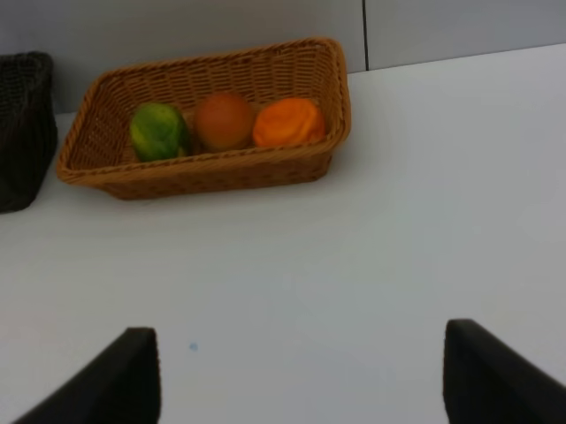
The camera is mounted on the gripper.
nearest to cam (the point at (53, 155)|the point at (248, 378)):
the point at (248, 378)
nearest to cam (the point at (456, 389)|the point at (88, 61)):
the point at (456, 389)
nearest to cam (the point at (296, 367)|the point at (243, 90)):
the point at (296, 367)
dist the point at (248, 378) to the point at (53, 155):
385 millimeters
